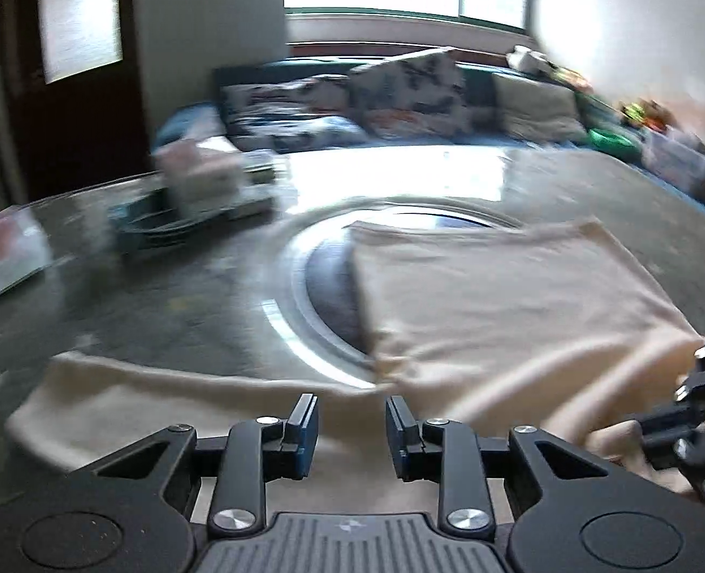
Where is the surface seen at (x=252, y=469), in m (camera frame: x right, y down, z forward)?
(-0.021, 0.038, 0.075)

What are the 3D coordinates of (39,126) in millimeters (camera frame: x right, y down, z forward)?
(-1793, -950, 1641)

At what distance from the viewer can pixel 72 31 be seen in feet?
5.03

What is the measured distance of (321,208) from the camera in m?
0.42

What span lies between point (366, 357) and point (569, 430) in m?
0.13

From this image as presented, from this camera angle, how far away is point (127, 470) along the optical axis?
0.242 feet

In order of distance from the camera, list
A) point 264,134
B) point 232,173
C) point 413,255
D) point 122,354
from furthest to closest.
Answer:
1. point 264,134
2. point 232,173
3. point 413,255
4. point 122,354

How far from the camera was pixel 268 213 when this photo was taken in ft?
1.33

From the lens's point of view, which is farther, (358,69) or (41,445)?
(358,69)

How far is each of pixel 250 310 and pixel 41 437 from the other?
0.17 metres

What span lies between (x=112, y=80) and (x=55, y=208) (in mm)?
1830

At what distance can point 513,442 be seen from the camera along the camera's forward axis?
0.283ft

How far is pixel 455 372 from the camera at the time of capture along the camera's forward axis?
232 millimetres

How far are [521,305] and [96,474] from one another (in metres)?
0.29

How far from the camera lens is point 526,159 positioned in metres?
0.60

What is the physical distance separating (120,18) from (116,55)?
27.5 centimetres

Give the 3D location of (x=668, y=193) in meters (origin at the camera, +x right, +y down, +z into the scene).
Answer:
(0.587, -0.182, 0.561)

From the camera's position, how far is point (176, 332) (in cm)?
25.8

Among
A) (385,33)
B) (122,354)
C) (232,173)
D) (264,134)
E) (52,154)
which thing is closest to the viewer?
(122,354)

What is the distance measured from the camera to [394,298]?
0.953ft

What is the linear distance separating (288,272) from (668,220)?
551 mm

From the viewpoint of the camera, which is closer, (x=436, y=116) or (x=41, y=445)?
(x=41, y=445)

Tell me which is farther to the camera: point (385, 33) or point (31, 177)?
point (385, 33)
